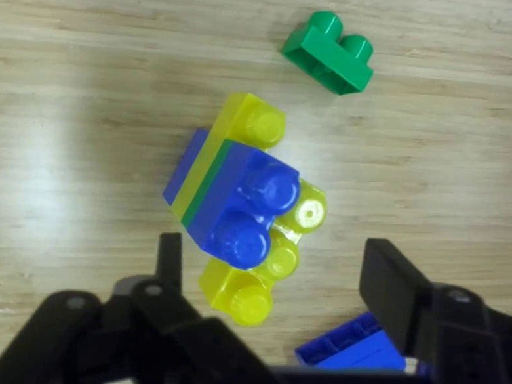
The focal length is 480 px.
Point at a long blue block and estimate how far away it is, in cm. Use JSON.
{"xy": [252, 195], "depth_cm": 25.6}
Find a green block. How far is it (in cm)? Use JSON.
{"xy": [330, 58], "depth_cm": 35.0}
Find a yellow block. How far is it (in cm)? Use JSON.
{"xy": [248, 121], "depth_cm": 29.9}
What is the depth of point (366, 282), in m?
0.167
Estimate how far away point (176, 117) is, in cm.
36.9
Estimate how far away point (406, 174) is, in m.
0.423
